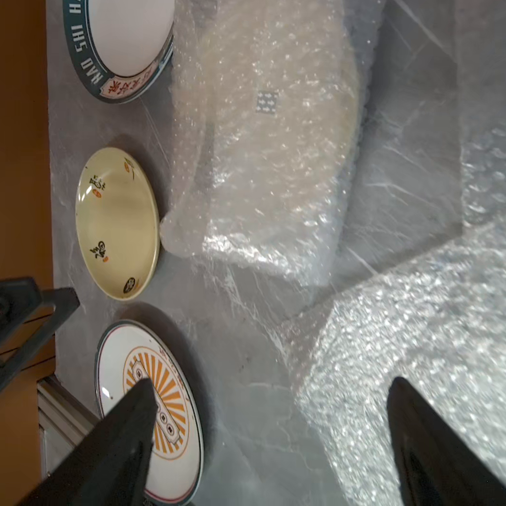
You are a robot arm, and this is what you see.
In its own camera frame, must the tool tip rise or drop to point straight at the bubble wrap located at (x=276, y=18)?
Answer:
up
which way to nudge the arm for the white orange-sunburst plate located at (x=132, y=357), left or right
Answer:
left
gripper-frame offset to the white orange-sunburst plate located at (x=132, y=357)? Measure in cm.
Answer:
left: 16.0 cm, then down: 21.2 cm, then forward: 19.6 cm
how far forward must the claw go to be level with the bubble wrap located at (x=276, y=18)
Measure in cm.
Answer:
14.8 cm
